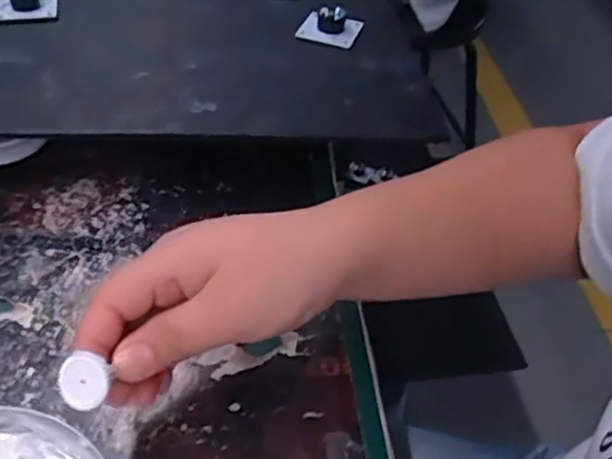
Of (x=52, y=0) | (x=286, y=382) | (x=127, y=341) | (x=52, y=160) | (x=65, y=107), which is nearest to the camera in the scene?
(x=127, y=341)

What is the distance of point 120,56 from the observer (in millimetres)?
446

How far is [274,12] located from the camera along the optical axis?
1.736 ft

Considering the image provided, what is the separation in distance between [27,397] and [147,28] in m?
0.284

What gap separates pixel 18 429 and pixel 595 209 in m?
0.293

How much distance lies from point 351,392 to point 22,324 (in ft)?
0.581

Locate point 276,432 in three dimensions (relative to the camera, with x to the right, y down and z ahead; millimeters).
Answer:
(-14, 97, 313)

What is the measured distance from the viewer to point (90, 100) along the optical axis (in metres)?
0.399

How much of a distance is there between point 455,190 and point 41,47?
297mm

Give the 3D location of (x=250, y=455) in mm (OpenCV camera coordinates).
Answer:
(-26, 104, 304)

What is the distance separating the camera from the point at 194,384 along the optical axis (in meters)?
0.327

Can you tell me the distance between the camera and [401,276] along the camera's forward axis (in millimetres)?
325

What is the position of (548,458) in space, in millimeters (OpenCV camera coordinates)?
(192, 182, 528)

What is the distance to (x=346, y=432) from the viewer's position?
1.039 ft

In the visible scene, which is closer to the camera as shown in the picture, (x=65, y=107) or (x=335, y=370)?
(x=335, y=370)

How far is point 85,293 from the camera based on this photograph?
0.361 meters

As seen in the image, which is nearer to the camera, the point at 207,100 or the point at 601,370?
the point at 207,100

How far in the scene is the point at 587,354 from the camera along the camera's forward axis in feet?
2.785

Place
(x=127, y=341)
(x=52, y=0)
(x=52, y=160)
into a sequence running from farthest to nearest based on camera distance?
1. (x=52, y=0)
2. (x=52, y=160)
3. (x=127, y=341)

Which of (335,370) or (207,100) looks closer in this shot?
(335,370)

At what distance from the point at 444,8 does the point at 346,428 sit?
3.343ft

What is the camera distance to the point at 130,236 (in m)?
0.396

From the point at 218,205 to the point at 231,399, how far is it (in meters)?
0.148
